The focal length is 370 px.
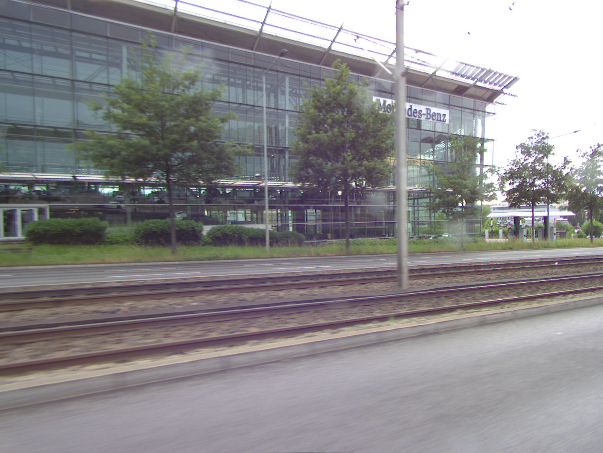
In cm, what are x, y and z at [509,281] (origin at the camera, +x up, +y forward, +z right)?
(-154, 1068, 607)

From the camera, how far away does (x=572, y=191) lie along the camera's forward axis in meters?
43.5

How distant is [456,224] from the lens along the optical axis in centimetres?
3185

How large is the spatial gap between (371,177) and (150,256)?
1449 cm

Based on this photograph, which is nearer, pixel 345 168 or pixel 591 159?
pixel 345 168

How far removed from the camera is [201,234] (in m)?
27.9

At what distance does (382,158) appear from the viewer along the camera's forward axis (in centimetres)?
2830

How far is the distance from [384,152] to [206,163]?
13.6 meters

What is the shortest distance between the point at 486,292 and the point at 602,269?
364 inches

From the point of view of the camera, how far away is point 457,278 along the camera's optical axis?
1150 cm

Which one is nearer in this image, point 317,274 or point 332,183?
point 317,274

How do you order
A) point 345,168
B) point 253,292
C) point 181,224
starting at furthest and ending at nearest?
point 181,224
point 345,168
point 253,292

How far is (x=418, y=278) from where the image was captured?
36.3 feet

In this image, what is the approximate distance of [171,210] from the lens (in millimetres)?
20940

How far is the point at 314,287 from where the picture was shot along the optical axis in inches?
365

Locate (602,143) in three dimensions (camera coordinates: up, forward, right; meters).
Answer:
(9.21, 42.15, 34.80)

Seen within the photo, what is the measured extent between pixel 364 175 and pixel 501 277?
45.9 ft

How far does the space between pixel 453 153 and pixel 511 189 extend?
10.4 meters

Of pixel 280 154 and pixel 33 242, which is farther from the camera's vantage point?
pixel 280 154

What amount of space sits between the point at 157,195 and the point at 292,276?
4297 centimetres

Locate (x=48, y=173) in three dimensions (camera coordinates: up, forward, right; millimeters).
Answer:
(3753, 27842, -18629)

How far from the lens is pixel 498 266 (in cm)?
1389

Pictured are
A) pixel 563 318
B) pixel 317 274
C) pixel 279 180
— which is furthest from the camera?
pixel 279 180
